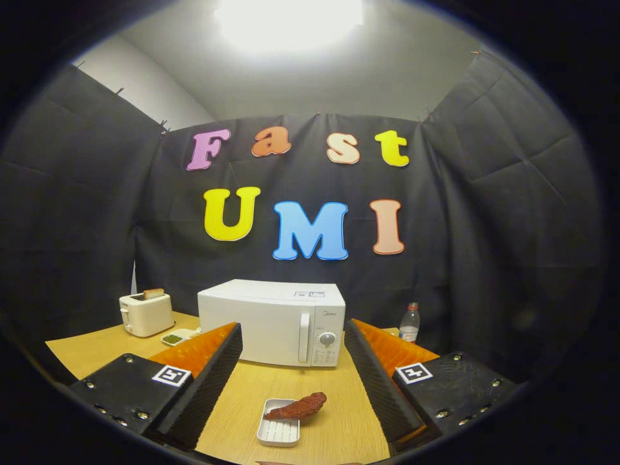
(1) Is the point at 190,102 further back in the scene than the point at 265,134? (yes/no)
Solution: yes
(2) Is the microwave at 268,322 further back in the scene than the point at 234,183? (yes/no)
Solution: no
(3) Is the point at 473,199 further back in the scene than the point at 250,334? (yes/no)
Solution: yes
